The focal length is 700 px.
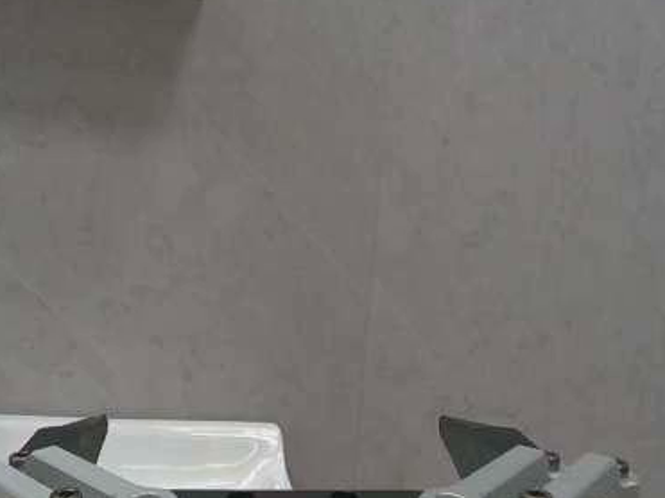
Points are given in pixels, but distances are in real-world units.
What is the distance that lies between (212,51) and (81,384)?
302 millimetres

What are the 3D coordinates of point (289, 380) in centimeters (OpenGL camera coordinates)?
(-3.9, -11.7, -61.7)

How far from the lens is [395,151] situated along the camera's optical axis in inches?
24.85

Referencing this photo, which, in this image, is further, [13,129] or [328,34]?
[328,34]

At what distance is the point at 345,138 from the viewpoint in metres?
0.617

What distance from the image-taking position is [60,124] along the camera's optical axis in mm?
548

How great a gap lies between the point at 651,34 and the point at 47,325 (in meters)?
0.608

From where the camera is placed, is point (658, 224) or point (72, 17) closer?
point (72, 17)

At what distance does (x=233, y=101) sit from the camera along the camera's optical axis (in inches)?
23.16

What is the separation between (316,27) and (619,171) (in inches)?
12.43

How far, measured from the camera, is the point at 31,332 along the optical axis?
0.551 metres

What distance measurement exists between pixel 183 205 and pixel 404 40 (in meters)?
0.241

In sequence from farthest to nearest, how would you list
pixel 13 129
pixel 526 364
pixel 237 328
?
1. pixel 526 364
2. pixel 237 328
3. pixel 13 129

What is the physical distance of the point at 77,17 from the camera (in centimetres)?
54.8

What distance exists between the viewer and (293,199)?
0.608 m

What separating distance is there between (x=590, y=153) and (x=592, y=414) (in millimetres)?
249

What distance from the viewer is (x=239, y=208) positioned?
595 millimetres

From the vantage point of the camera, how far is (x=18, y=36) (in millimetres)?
536

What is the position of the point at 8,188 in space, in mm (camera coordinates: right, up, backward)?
(-264, 49, -539)

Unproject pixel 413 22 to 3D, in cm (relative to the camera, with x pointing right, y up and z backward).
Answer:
(6.8, 19.8, -62.9)

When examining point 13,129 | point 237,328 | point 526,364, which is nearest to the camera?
point 13,129

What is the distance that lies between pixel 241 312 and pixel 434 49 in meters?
0.288
